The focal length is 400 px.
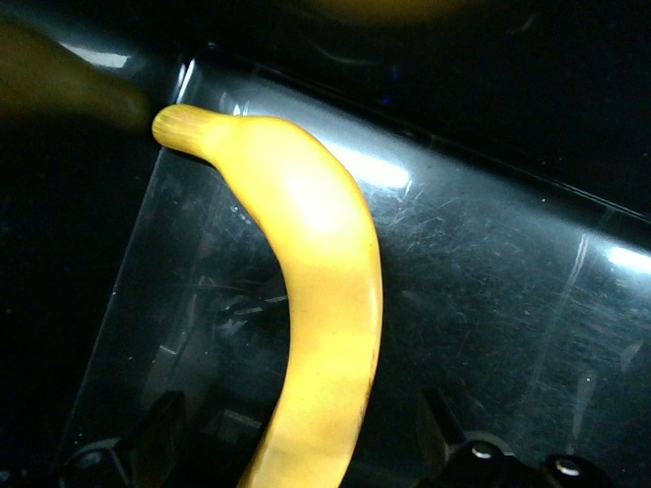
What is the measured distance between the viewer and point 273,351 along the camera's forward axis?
0.170 metres

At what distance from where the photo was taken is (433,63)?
104mm

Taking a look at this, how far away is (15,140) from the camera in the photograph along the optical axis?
4.24 inches

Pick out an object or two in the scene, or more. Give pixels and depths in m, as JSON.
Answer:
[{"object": "glossy box floor", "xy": [488, 286], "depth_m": 0.168}, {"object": "banana", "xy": [326, 305], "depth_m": 0.136}]

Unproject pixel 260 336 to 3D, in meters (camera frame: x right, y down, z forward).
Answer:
(-0.029, 0.038, 0.170)

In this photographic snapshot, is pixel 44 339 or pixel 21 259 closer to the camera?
pixel 21 259

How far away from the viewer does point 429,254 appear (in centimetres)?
16.7

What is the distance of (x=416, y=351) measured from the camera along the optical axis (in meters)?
0.171

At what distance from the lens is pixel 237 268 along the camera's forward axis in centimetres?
16.7

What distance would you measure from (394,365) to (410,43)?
127 millimetres

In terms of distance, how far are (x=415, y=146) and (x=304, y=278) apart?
73 millimetres

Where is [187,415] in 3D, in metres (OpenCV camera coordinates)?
(-0.063, 0.075, 0.175)

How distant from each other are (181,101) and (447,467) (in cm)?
16.0

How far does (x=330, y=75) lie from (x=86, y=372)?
163 millimetres

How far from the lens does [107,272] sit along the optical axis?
163 mm

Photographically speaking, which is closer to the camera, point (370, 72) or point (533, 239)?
point (370, 72)

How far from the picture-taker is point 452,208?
0.165 metres
